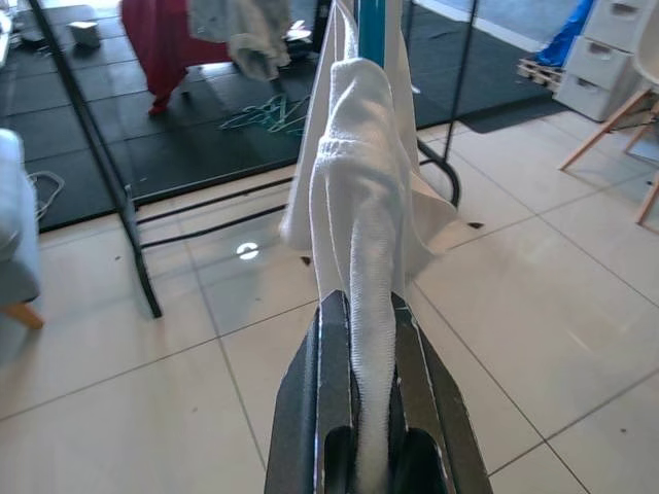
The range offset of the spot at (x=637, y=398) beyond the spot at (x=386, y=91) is 85.2 centimeters.
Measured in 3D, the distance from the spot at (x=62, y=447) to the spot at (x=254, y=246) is 66.8 centimeters.
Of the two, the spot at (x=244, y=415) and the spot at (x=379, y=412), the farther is the spot at (x=244, y=415).
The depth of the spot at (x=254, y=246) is 127.1 centimeters.
